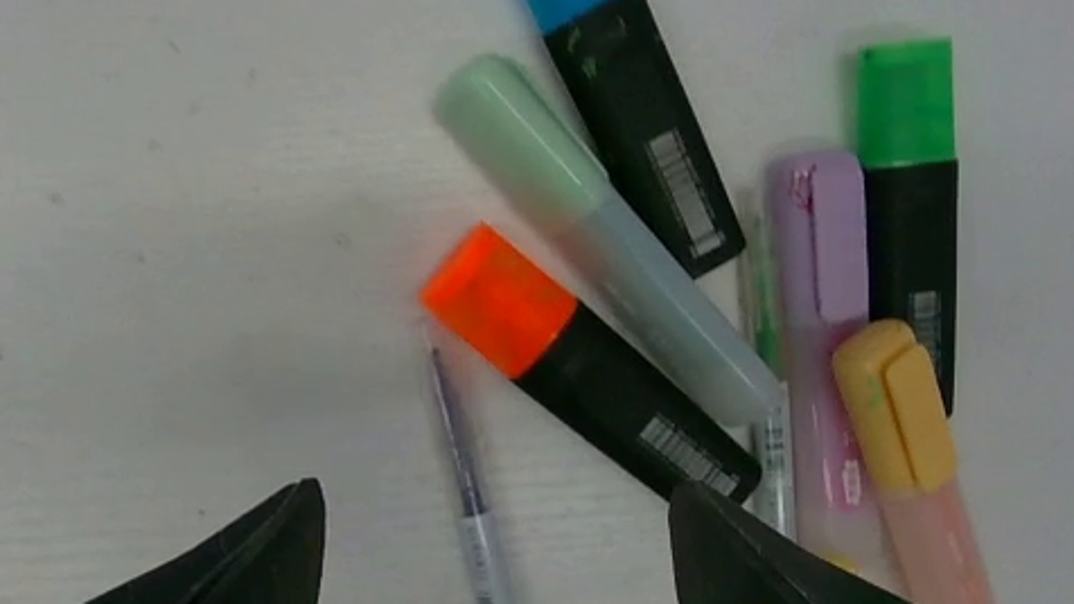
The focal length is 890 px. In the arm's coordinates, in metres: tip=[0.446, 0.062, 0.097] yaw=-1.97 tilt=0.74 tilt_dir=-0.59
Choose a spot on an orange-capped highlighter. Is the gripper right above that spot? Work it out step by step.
Orange-capped highlighter: pixel (883, 366)
Where the gripper would land: (443, 375)
Gap right in the image ≈ 0.109 m
Gap up in the image ≈ 0.004 m
Image right, in the arm's axes = (cos(yaw), sin(yaw)) = (cos(-1.97), sin(-1.97)) = (-0.389, -0.921)
Image up, in the arm's axes = (-sin(yaw), cos(yaw)) = (0.921, -0.389)
Move = gap right · image right + gap up · image up = 0.109 · (-0.389, -0.921) + 0.004 · (0.921, -0.389) = (-0.039, -0.102) m
Goal = tip + move = (0.446, 0.062) + (-0.039, -0.102) = (0.407, -0.040) m
Length of the move = √((-0.039)² + (-0.102)²) = 0.109 m
Lined up (within 0.02 m)? 0.109 ≥ 0.02, so no
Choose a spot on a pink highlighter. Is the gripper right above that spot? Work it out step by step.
Pink highlighter: pixel (813, 190)
Where the gripper would land: (443, 375)
Gap right in the image ≈ 0.096 m
Gap up in the image ≈ 0.048 m
Image right, in the arm's axes = (cos(yaw), sin(yaw)) = (cos(-1.97), sin(-1.97)) = (-0.389, -0.921)
Image up, in the arm's axes = (-sin(yaw), cos(yaw)) = (0.921, -0.389)
Move = gap right · image right + gap up · image up = 0.096 · (-0.389, -0.921) + 0.048 · (0.921, -0.389) = (0.007, -0.107) m
Goal = tip + move = (0.446, 0.062) + (0.007, -0.107) = (0.453, -0.045) m
Length of the move = √(0.007² + (-0.107)²) = 0.107 m
Lined up (within 0.02 m)? 0.107 ≥ 0.02, so no
